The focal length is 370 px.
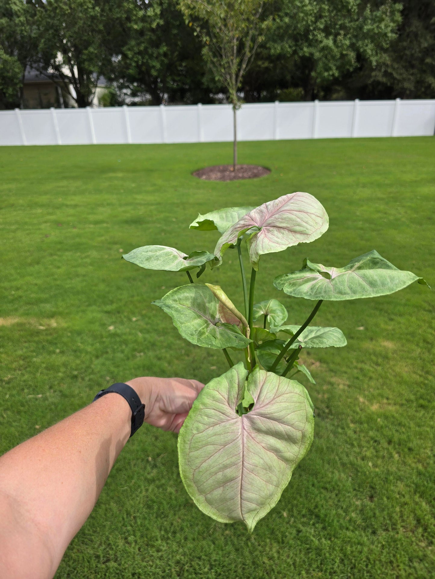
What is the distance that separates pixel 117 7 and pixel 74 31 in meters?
2.59

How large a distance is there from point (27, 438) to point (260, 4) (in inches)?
365

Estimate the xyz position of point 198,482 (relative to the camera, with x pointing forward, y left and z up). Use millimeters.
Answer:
(648, 33, -342)

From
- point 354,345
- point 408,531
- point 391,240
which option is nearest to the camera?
point 408,531

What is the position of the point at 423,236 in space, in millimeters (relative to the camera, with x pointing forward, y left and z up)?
(4809, -2694, 694)

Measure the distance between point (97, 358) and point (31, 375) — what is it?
1.52 ft

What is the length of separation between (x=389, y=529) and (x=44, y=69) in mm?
28151

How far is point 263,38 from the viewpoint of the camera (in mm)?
8039

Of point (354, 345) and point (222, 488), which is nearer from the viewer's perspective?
point (222, 488)

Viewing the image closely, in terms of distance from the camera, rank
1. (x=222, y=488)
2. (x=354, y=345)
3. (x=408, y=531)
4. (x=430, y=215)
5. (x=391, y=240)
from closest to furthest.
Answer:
(x=222, y=488) → (x=408, y=531) → (x=354, y=345) → (x=391, y=240) → (x=430, y=215)

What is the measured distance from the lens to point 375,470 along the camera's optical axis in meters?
1.89

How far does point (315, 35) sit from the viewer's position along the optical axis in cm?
1714

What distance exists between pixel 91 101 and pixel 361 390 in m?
29.6

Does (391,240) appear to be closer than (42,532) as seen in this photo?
No

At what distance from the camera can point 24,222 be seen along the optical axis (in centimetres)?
595

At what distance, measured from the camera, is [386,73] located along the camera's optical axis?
62.6 feet

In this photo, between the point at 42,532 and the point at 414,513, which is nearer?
the point at 42,532

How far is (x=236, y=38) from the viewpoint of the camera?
8219 millimetres

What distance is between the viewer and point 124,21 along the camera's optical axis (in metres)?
19.9

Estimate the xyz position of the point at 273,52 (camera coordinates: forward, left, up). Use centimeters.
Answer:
(1770, -272, 1144)

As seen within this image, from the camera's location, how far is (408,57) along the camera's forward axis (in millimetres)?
18719

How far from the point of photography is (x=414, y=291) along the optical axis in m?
3.69

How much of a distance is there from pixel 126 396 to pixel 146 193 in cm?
690
